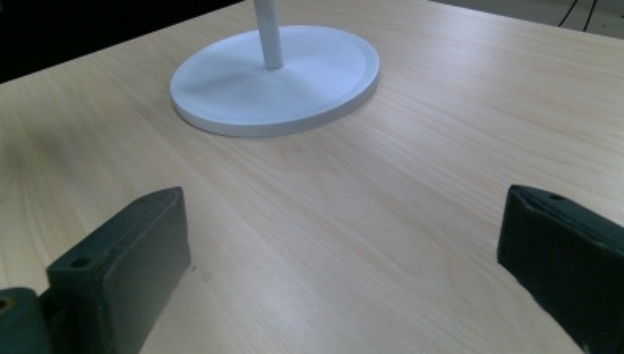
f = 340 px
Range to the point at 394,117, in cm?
~28.3 centimeters
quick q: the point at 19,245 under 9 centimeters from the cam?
No
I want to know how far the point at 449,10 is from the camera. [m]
~0.445 meters
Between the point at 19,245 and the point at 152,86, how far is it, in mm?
~201 millimeters
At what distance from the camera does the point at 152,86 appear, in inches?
~14.2 inches
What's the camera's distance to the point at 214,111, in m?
~0.293 meters
